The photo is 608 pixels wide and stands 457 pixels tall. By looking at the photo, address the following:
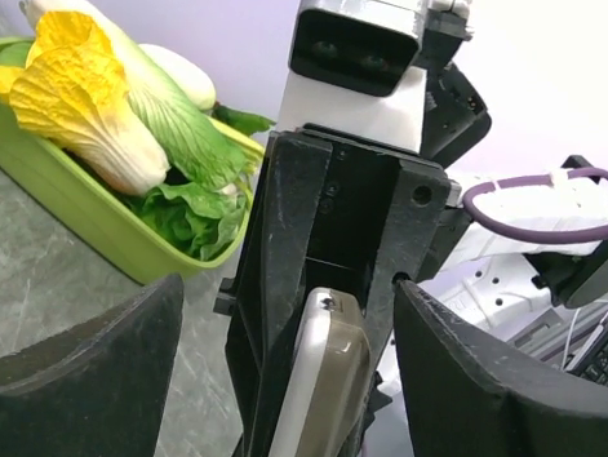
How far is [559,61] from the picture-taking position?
70.7cm

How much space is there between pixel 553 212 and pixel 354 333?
0.311 metres

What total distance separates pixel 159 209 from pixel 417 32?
1.509ft

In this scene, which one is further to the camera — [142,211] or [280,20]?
[280,20]

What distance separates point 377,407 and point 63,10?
517mm

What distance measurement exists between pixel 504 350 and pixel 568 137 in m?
0.751

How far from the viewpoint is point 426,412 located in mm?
108

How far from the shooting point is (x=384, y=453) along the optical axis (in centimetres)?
72.5

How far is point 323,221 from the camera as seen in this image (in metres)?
0.203

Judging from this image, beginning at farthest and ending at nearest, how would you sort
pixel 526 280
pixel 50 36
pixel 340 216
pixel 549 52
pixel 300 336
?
pixel 549 52 → pixel 50 36 → pixel 526 280 → pixel 340 216 → pixel 300 336

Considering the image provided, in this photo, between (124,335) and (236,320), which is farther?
(236,320)

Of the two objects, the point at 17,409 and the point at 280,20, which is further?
the point at 280,20

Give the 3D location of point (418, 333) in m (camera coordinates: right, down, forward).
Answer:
(0.026, 0.024, 0.116)

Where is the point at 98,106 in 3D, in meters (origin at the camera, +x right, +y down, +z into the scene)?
(-0.198, -0.118, 0.488)

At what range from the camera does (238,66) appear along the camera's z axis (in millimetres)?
771

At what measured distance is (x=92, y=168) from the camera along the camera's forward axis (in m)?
0.549

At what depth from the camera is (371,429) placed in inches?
29.34

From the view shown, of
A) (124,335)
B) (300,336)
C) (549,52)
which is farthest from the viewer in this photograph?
(549,52)

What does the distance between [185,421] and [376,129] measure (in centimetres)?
40.7

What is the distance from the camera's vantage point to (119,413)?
0.328ft

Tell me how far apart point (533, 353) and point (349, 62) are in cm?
73.7

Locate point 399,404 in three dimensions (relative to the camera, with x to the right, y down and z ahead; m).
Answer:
(0.163, 0.300, 0.857)

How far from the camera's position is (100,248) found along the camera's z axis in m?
0.563
